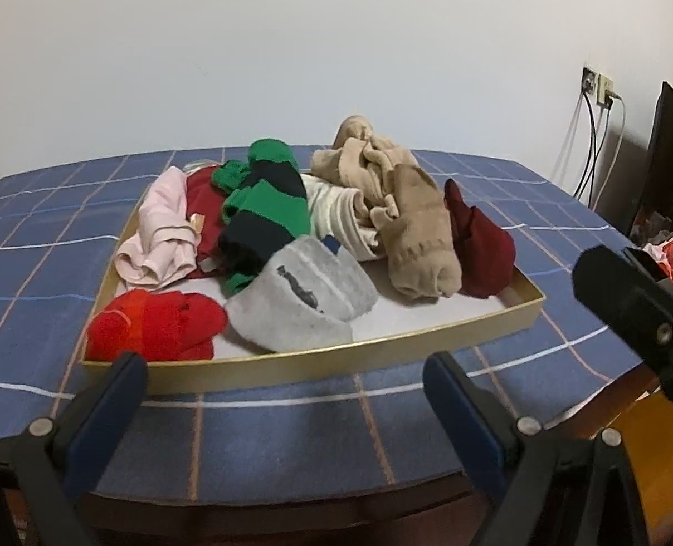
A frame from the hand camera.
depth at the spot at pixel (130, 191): 373 mm.
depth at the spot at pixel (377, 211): 234 mm.
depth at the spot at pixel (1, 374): 131 mm.
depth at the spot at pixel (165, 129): 506 mm.
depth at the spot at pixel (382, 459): 143 mm.
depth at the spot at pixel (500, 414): 72 mm.
